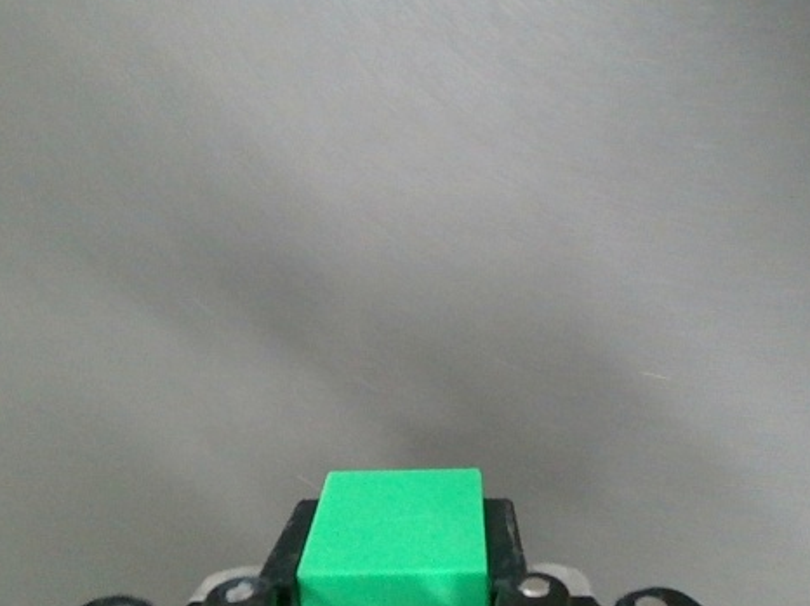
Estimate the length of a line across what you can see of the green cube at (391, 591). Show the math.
Real size: about 3.4 cm
Edge pixels: (301, 591), (487, 591)
Size in the image = 487 - 301 = 186 px
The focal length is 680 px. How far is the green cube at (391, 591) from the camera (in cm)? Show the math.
Depth = focal length * real size / size in the image = 680 * 3.4 / 186 = 12.4 cm
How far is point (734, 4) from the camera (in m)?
0.208
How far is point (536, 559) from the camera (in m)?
0.258
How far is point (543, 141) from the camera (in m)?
0.221
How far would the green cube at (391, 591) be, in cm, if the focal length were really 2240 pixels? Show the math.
Depth = focal length * real size / size in the image = 2240 * 3.4 / 186 = 40.9 cm
